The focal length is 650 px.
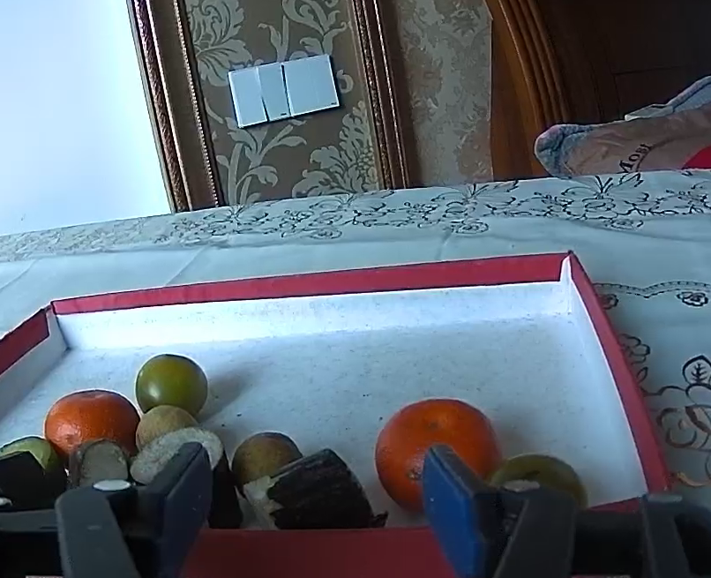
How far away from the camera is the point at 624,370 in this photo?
0.747 ft

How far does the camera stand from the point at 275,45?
3.225ft

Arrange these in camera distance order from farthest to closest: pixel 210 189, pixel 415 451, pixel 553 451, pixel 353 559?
1. pixel 210 189
2. pixel 553 451
3. pixel 415 451
4. pixel 353 559

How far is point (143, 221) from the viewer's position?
711 mm

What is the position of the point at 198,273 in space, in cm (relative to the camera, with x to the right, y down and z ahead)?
(-12.1, -1.2, 50.0)

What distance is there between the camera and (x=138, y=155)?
97.3cm

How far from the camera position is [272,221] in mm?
617

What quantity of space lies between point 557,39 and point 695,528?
1.251 meters

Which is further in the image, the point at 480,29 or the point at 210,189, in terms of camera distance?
the point at 480,29

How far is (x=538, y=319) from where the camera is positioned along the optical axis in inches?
13.26

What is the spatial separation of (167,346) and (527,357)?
8.11 inches

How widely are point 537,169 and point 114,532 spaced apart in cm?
119.3

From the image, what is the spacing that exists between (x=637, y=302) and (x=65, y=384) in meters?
0.329

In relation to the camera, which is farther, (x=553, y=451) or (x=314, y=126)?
(x=314, y=126)

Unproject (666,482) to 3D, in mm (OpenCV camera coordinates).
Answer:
(82, 50, 154)

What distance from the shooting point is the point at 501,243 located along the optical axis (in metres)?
0.464

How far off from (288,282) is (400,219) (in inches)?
8.69

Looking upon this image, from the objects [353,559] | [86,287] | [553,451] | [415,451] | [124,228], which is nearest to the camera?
[353,559]

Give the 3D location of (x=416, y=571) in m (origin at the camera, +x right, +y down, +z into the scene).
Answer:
(0.019, 0.082, 0.180)

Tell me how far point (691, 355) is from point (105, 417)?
0.880ft

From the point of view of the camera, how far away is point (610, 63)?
1.239 meters

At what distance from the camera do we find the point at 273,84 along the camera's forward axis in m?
0.991

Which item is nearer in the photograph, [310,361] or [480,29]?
[310,361]
